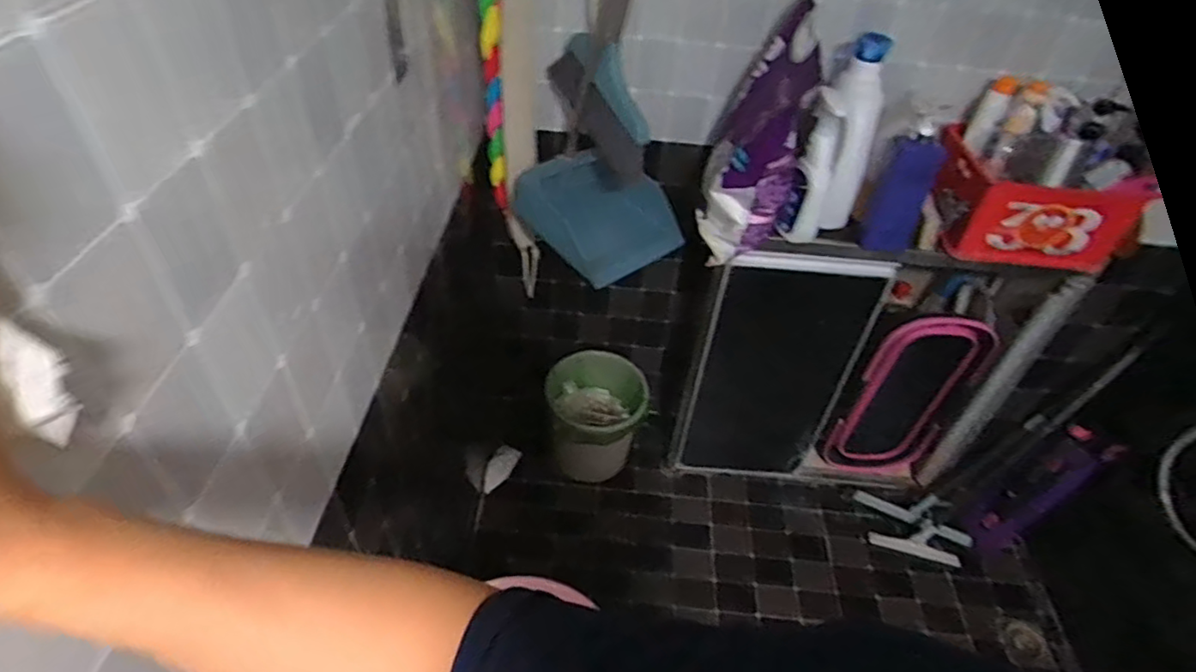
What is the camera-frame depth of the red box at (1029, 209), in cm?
122.2
